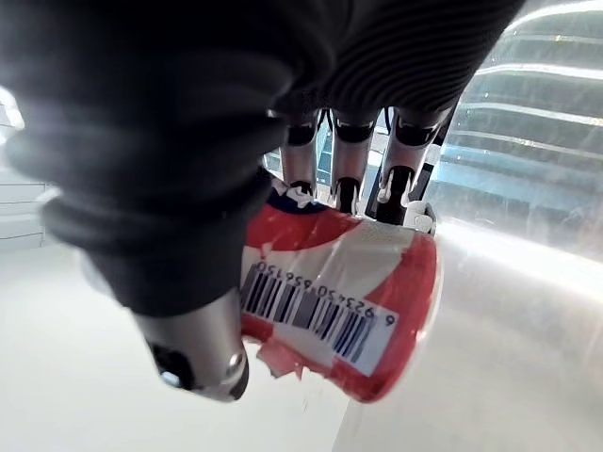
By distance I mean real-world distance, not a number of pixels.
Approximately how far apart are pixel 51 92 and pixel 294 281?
0.075 m

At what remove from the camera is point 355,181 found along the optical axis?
164 millimetres

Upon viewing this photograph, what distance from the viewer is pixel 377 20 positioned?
6.1cm

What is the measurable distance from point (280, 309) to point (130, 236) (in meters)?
0.055

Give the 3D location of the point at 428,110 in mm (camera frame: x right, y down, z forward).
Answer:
(46, -43, 97)

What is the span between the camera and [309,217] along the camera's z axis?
10.6 cm

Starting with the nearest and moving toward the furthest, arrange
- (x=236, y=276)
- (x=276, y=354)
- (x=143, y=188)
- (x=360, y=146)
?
(x=143, y=188) → (x=236, y=276) → (x=276, y=354) → (x=360, y=146)

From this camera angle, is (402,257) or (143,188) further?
(402,257)

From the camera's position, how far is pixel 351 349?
89 millimetres

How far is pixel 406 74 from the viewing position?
0.078 meters

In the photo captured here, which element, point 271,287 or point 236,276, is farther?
point 271,287

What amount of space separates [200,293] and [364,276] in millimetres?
53

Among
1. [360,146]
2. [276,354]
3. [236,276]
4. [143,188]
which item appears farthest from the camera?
[360,146]

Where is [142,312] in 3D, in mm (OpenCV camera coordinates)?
(-34, 17, 64)

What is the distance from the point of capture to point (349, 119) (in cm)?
13.0

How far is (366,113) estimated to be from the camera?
0.116 m

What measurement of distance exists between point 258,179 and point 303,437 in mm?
780

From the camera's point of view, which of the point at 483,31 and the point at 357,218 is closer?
the point at 483,31

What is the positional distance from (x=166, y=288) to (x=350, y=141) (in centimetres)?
11.8

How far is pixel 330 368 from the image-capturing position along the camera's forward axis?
0.299 ft

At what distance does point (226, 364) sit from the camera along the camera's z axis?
0.078 m

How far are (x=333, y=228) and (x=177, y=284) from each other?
60mm

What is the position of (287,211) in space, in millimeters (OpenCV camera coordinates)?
(-2, -10, 107)
